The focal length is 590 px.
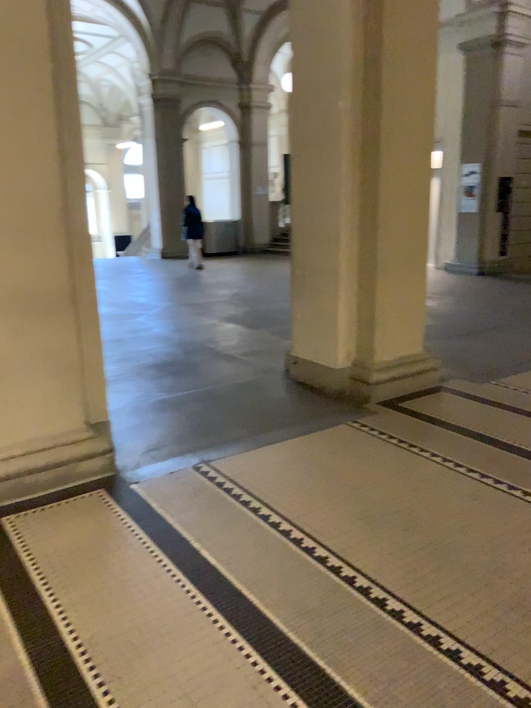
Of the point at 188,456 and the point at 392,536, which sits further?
the point at 188,456

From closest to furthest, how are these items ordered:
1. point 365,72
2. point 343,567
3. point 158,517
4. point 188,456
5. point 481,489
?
point 343,567 → point 158,517 → point 481,489 → point 188,456 → point 365,72

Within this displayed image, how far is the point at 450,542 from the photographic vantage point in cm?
247

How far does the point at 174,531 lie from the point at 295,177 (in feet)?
9.26

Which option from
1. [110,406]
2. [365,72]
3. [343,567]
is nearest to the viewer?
[343,567]

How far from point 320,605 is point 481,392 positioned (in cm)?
272

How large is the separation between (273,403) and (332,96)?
217 cm

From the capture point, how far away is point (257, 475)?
312 centimetres

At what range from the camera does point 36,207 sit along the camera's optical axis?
2799mm

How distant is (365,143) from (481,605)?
10.00 ft

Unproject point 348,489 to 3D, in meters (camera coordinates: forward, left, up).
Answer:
(2.94, -0.41, -0.68)

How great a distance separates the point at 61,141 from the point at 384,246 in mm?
2289

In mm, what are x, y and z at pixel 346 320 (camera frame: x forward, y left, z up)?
(4387, -584, 230)

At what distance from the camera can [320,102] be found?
4117 millimetres

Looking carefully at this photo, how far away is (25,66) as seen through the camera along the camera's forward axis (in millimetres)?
2678

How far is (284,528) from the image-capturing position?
2596 mm

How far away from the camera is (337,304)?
4383 millimetres

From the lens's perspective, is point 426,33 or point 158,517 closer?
point 158,517

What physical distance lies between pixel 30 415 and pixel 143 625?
1363 millimetres

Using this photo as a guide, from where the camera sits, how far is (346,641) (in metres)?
1.92

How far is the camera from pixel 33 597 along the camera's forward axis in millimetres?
2168

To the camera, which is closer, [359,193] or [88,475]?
[88,475]

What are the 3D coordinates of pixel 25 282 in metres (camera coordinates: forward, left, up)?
(2.84, 1.15, 0.33)
